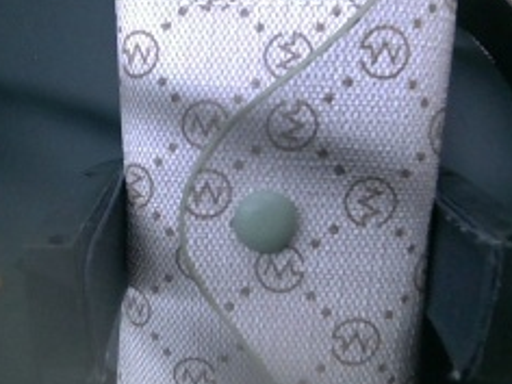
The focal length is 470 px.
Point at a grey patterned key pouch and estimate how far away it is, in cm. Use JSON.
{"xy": [283, 77], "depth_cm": 7.1}
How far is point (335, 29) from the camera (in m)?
0.069
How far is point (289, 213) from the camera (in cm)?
7.4
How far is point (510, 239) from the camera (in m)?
0.067
